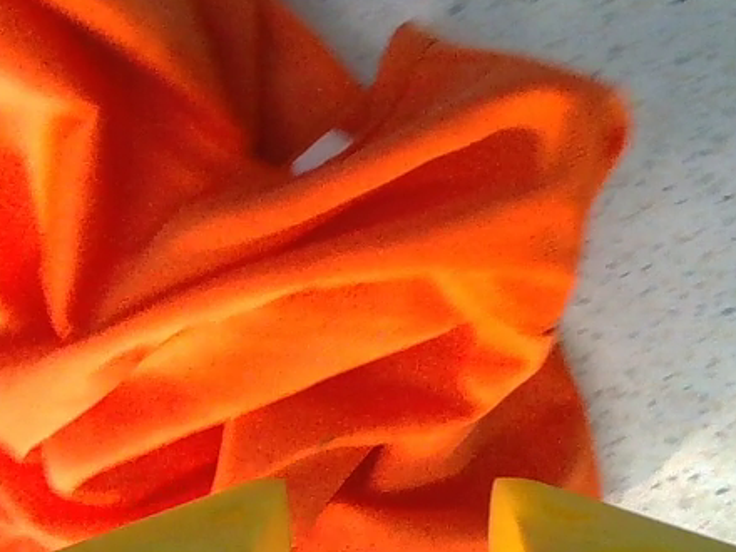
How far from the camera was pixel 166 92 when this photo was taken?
17.6cm

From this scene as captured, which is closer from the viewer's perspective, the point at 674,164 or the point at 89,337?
the point at 89,337

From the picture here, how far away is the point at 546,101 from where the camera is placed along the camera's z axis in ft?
0.419

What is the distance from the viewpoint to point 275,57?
0.211 meters

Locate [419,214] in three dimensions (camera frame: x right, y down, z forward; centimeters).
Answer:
(1.1, -1.3, 14.2)

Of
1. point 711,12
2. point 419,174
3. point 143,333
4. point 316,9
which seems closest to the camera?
point 419,174

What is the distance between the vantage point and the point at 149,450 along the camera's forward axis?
18.6 cm

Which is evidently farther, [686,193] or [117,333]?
[686,193]

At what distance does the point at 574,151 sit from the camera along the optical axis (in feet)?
0.423

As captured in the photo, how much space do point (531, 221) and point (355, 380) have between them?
0.070 m

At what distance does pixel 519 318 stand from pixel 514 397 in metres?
0.055

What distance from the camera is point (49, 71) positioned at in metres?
0.150

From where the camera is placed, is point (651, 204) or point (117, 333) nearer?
point (117, 333)

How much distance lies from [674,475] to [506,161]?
14.0cm

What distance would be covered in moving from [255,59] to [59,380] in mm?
113

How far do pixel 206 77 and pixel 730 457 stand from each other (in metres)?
0.200

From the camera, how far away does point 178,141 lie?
0.191 metres

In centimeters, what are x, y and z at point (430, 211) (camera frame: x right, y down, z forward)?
(1.4, -1.4, 14.2)

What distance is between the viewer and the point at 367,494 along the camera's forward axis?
188 millimetres

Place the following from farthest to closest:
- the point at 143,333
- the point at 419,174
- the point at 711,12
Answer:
the point at 711,12 > the point at 143,333 > the point at 419,174

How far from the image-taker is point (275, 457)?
0.576ft

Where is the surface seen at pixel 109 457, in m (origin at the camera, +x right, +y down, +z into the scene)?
(-0.074, 0.052, 0.189)

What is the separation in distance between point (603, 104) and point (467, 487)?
4.51 inches
